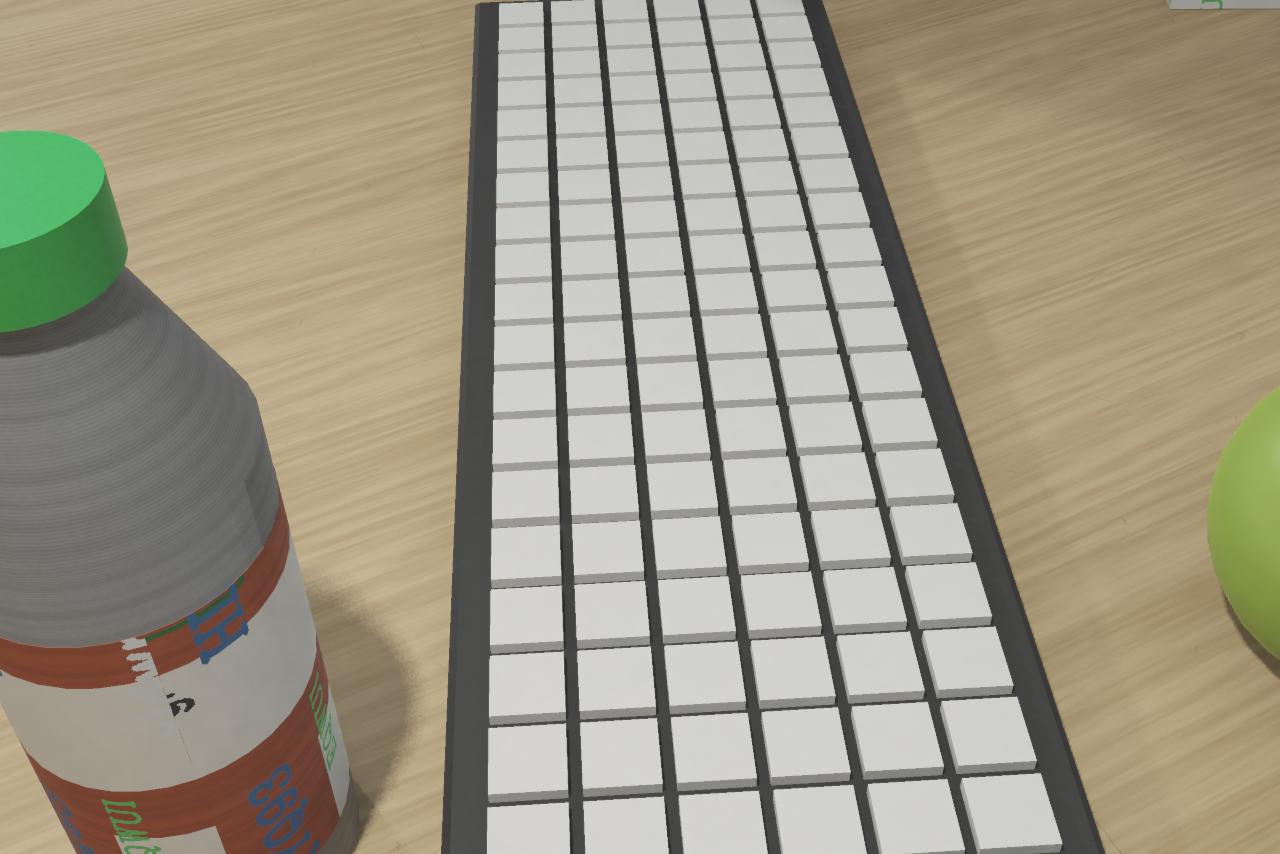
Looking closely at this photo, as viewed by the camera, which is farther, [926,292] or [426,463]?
[926,292]

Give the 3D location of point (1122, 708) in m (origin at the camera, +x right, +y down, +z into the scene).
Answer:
(0.108, 0.063, 0.328)

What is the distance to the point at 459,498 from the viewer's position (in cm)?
36.0

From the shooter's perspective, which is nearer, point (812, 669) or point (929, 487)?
point (812, 669)

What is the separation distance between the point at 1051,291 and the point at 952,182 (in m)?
0.062

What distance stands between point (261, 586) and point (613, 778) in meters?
0.091

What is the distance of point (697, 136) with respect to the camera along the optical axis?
0.474 meters

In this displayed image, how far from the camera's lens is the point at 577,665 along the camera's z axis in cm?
32.1

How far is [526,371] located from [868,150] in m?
0.152

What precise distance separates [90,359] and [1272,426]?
235mm

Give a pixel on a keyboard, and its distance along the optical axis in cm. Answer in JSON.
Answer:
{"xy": [717, 471], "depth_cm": 36.5}

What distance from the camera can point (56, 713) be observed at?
0.236 m

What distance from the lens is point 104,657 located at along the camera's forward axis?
0.740ft

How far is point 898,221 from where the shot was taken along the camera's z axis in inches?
18.39

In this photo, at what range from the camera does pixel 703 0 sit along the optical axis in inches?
21.62

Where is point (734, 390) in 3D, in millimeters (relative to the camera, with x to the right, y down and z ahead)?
(25, -9, 383)

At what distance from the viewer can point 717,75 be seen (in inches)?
20.01

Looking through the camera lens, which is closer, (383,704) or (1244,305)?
(383,704)
